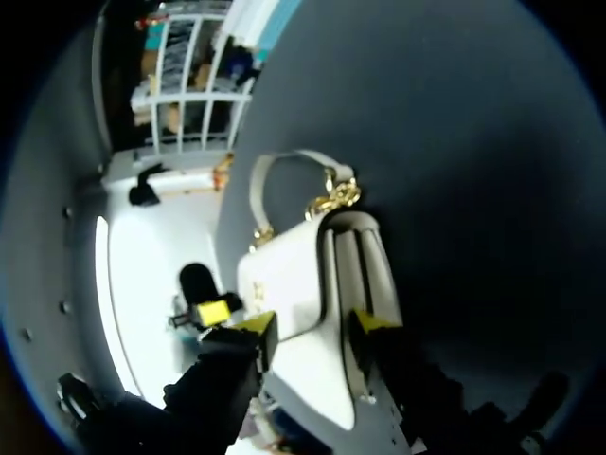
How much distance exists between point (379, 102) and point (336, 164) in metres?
0.054

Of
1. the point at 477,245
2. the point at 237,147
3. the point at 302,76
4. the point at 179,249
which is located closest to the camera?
the point at 477,245

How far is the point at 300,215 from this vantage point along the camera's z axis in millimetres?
202

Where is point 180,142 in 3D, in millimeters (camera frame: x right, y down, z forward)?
(-2192, -1547, 2544)

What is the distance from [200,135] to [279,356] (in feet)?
13.713

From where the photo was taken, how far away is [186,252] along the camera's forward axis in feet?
7.755

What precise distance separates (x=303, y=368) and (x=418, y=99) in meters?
0.181

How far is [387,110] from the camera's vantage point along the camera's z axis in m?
0.101

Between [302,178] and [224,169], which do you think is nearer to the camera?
[302,178]

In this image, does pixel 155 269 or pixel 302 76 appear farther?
pixel 155 269

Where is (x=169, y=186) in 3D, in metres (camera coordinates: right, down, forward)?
(-2.302, -0.800, 2.559)

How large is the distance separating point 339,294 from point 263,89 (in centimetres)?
31.4

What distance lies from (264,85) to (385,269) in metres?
0.310

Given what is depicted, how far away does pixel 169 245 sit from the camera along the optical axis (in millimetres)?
2264

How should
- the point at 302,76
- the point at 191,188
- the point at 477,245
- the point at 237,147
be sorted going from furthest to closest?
1. the point at 191,188
2. the point at 237,147
3. the point at 302,76
4. the point at 477,245

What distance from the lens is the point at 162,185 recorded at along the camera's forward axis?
2.467 m

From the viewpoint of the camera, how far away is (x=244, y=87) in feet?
7.358

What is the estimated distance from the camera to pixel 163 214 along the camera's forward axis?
2345 mm

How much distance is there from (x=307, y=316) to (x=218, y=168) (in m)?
3.502

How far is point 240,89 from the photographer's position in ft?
7.541

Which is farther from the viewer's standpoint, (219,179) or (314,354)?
(219,179)

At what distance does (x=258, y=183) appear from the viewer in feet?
0.884

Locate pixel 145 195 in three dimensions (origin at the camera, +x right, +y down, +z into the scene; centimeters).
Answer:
(-247.5, -59.9, 217.3)
